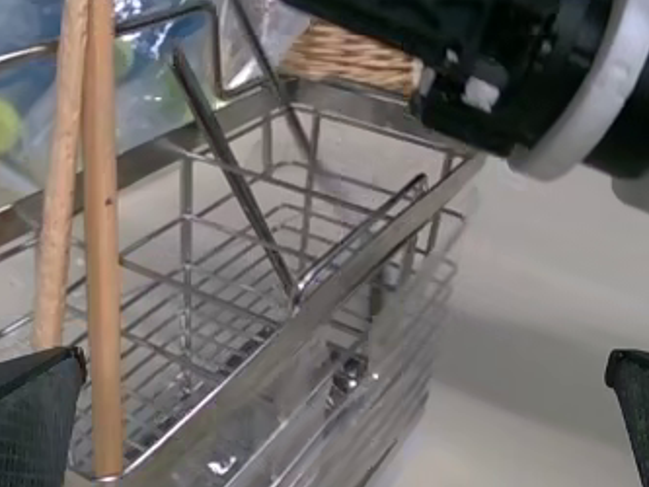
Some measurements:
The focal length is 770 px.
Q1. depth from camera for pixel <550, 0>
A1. 19.2 cm from the camera.

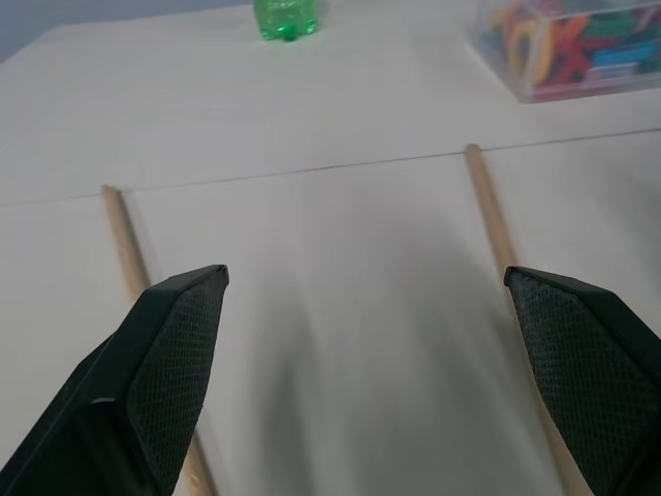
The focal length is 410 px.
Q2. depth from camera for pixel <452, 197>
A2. 20.4 cm from the camera.

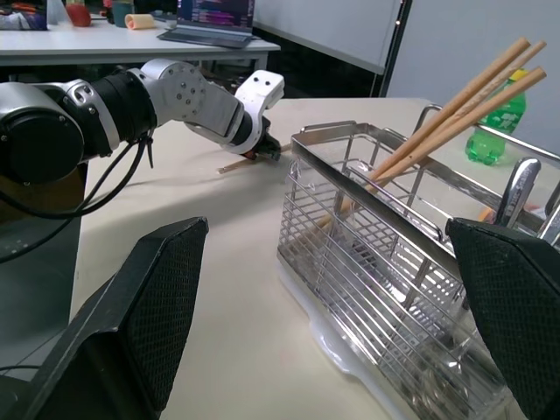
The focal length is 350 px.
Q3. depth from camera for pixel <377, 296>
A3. 22.4 cm from the camera.

